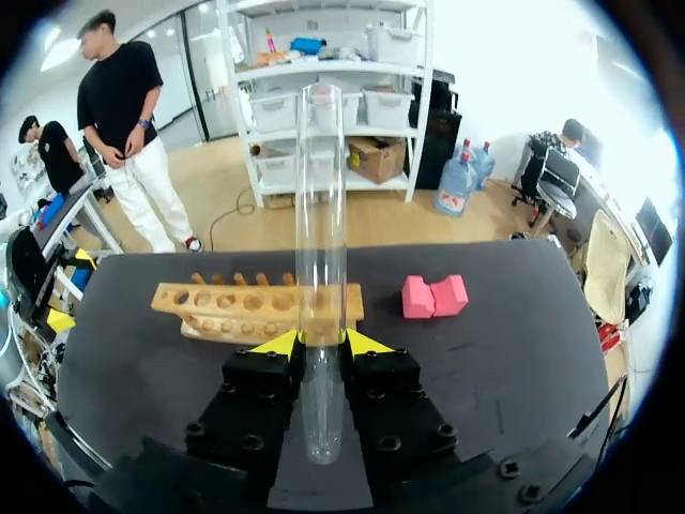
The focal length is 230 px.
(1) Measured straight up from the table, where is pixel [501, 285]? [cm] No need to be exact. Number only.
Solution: 0
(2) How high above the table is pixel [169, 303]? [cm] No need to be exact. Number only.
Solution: 8
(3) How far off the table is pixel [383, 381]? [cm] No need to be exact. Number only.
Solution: 19
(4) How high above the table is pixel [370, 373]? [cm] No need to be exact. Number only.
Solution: 20
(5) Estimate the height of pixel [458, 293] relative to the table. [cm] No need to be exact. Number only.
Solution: 4
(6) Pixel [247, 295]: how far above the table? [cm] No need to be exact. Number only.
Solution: 8
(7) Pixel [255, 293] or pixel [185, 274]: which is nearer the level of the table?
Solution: pixel [185, 274]
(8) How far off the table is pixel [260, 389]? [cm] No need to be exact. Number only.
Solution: 19
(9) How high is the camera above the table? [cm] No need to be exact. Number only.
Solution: 27
